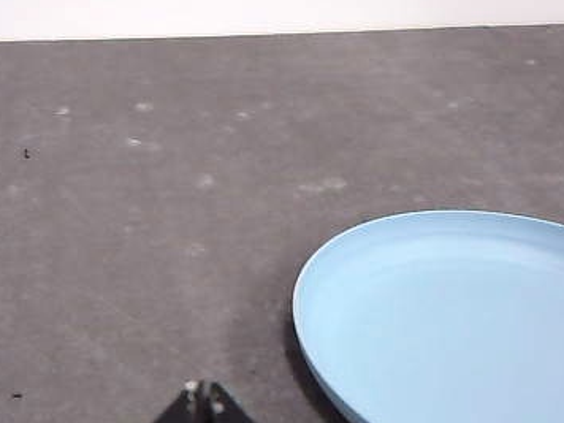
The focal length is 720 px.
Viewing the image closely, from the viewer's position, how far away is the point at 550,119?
1.999ft

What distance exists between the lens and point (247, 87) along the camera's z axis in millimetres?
626

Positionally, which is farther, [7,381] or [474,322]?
[474,322]

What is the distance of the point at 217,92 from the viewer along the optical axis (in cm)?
61.3

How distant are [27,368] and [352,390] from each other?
0.137m

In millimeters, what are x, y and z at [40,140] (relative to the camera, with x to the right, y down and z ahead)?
(-171, -51, 501)

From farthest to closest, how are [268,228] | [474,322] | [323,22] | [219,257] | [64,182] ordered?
[323,22], [64,182], [268,228], [219,257], [474,322]

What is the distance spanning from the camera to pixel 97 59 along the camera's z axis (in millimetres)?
668

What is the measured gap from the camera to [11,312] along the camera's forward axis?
32.5cm

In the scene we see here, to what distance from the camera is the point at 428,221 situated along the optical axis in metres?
0.393

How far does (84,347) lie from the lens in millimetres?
309

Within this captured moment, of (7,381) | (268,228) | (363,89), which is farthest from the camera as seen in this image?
(363,89)

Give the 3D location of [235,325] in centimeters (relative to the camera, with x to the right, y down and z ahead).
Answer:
(-2.2, 5.4, 33.4)

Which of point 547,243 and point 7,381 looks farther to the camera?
point 547,243

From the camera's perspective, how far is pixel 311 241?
41.1cm

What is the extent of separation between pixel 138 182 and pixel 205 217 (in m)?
0.061

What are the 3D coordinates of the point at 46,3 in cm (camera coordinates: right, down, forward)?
(-22.8, -20.2, 69.6)

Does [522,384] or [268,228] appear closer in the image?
[522,384]

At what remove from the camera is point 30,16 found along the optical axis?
0.695 metres

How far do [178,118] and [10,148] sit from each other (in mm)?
132

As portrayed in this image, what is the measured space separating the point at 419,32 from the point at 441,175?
0.352 metres

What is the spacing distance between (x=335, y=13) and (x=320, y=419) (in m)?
0.585

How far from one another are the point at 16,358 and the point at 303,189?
0.226 metres
